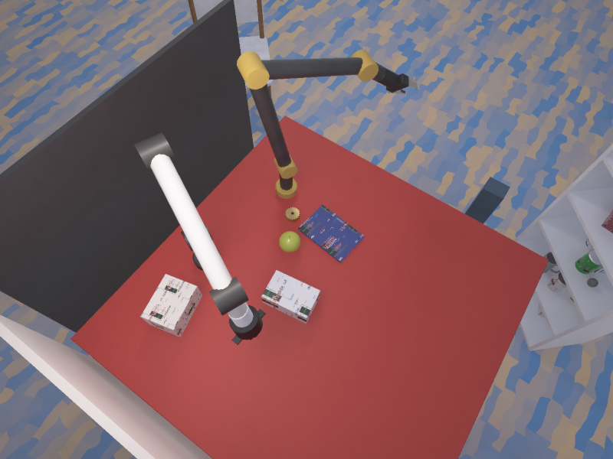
farther target (the book at <331, 233>, point <433, 154>) = Point <433, 154>.
the gear at <292, 214>/the box at <290, 296> closer to camera = The box.
d_depth(point <519, 410>, point <224, 244>) = 2 ft.
closer: point <396, 84> or point <47, 408> = Point <396, 84>.
